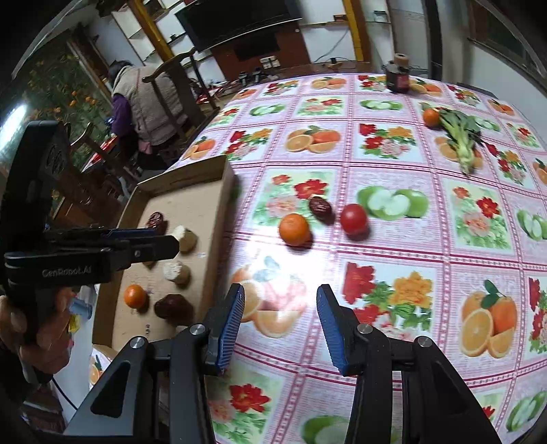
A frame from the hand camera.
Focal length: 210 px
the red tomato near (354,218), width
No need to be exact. 1 in
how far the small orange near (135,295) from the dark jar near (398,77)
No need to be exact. 24 in
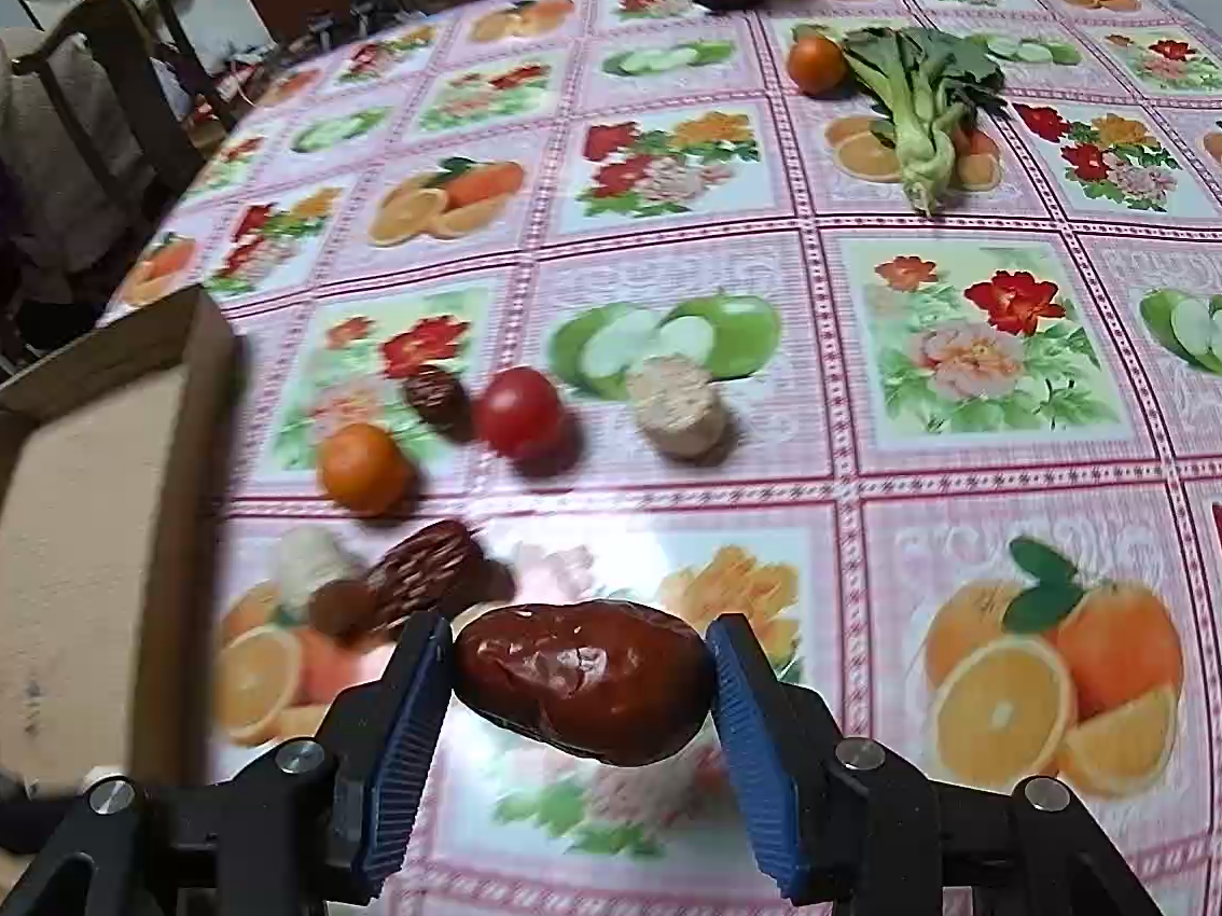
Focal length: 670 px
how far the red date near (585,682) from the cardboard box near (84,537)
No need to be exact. 12 in
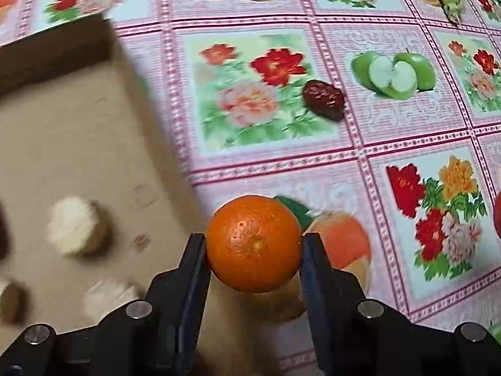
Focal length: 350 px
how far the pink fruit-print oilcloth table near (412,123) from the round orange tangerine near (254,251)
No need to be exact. 8 in
